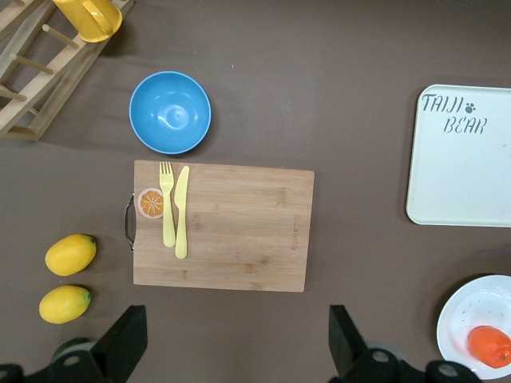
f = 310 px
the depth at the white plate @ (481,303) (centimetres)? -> It's roughly 63.8cm from the lens.
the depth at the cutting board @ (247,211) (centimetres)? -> It's roughly 58.1cm from the lens.
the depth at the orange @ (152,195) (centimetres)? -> It's roughly 56.7cm from the lens.
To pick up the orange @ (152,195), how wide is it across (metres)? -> Somewhere near 0.046m.
